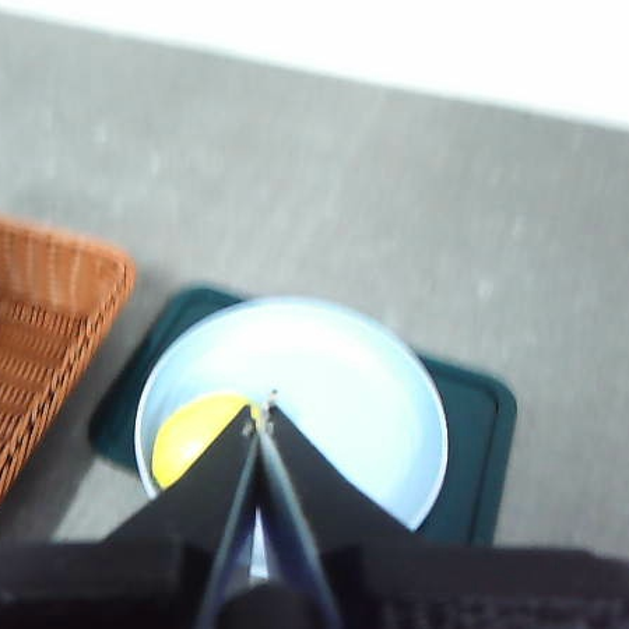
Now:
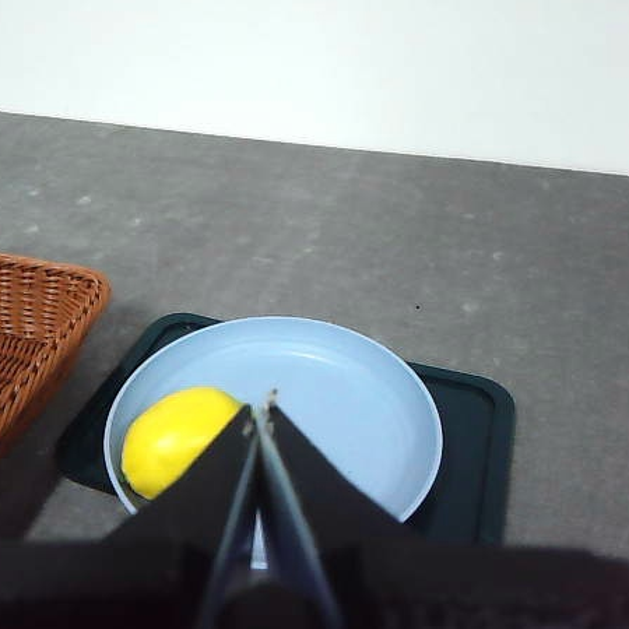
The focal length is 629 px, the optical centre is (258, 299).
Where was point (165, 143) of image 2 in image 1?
[182, 64]
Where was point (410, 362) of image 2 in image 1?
[421, 357]
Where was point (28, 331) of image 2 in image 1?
[54, 304]
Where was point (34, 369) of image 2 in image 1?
[68, 366]
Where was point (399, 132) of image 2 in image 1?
[430, 68]
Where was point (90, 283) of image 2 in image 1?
[115, 266]
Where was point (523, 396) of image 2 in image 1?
[527, 395]
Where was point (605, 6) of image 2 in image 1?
out of view
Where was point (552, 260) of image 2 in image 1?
[572, 237]
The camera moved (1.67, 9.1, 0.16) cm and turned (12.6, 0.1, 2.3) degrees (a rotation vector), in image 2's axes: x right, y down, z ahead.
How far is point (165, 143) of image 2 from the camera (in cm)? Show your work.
Same point in image 1: (182, 64)
Lens distortion: small
Without the rotation = (182, 64) rotated by (-12.6, -0.1, -2.3) degrees = (179, 215)
Disparity in y = 215 - 143 = 72 px
Pixels from centre = 215 - 299 = -84 px
Depth = (focal length × move down - pixels from centre × move ahead) / disparity = (629 × 9.1 - (-84) × 0.16) / 72 = (5723.9 - (-13.44)) / 72 = 5737.34 / 72 = 79.7 cm
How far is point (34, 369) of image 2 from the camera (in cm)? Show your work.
Same point in image 1: (68, 366)
Lens distortion: small
Without the rotation = (68, 366) rotated by (-12.6, -0.1, -2.3) degrees = (63, 520)
Disparity in y = 520 - 369 = 151 px
Pixels from centre = 520 - 299 = 221 px
Depth = (focal length × move down - pixels from centre × move ahead) / disparity = (629 × 9.1 - 221 × 0.16) / 151 = (5723.9 - 35.36) / 151 = 5688.54 / 151 = 37.7 cm
